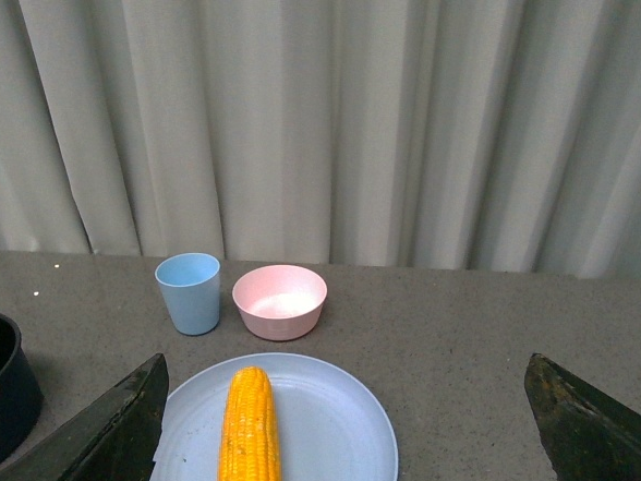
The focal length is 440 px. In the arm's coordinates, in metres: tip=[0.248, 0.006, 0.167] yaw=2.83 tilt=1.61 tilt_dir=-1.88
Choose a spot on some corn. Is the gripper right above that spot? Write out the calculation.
Corn: pixel (250, 446)
Spot straight below the gripper: below the picture
Offset right in the picture ≈ -0.057 m
Offset up in the picture ≈ 0.160 m
Picture right, in the arm's axes = (cos(yaw), sin(yaw)) = (cos(2.83), sin(2.83)) = (-0.952, 0.307)
Picture up, in the arm's axes = (-sin(yaw), cos(yaw)) = (-0.307, -0.952)
Move = offset right · picture right + offset up · picture up = -0.057 · (-0.952, 0.307) + 0.160 · (-0.307, -0.952) = (0.005, -0.170) m
Goal = tip + move = (0.248, 0.006) + (0.005, -0.170) = (0.253, -0.164) m
Distance to move = √(0.005² + (-0.170)²) = 0.170 m
Lined up (within 0.02 m)? 0.170 ≥ 0.02, so no
